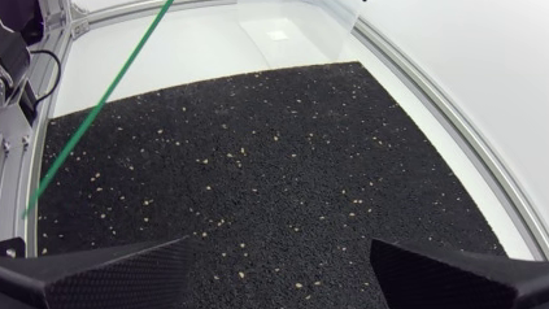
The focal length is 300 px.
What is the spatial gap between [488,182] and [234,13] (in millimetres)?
673

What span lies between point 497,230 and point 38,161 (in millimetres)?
698

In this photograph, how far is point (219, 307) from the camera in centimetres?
25.6

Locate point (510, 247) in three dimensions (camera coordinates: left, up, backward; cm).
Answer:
(-37.1, -14.2, -33.7)

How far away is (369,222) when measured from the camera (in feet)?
1.099

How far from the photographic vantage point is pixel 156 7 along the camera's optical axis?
64.3 cm

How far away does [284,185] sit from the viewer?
356mm

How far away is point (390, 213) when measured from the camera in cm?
34.6

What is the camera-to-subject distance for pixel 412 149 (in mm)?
423

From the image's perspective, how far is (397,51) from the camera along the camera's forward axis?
0.589 metres

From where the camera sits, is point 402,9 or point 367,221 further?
point 402,9

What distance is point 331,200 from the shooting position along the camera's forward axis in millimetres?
350

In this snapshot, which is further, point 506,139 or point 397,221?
point 506,139

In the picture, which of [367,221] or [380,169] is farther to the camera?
[380,169]

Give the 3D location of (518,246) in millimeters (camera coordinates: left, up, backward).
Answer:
(-395, -144, -339)

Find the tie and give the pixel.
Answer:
[110,86]

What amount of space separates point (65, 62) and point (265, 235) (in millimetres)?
555

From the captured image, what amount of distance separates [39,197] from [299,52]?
0.505 meters

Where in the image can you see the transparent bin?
(300, 8)
